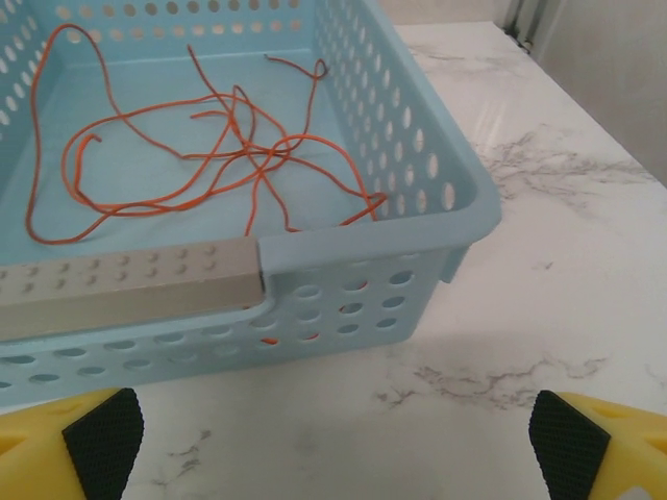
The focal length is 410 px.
Compare the depth of the point at [511, 478] and the point at [188, 261]; which is closer to the camera? Answer: point at [188, 261]
What is the direct line distance between the point at [216, 266] and the point at [298, 216], in cm? Answer: 12.1
What is the depth value of the point at [268, 416], in cm? Answer: 15.2
